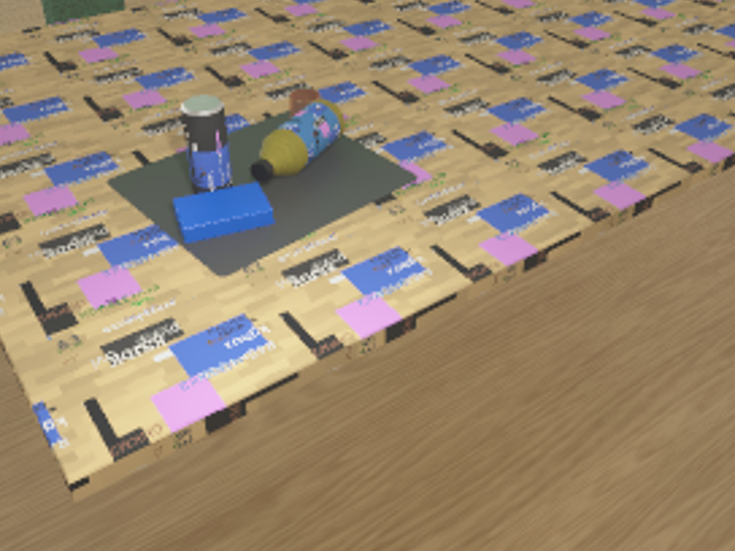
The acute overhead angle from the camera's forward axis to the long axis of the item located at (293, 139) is 28 deg.
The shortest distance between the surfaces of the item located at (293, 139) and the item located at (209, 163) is 2.6 centimetres.
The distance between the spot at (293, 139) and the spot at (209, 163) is 12.2 centimetres.
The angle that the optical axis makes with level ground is 40 deg.
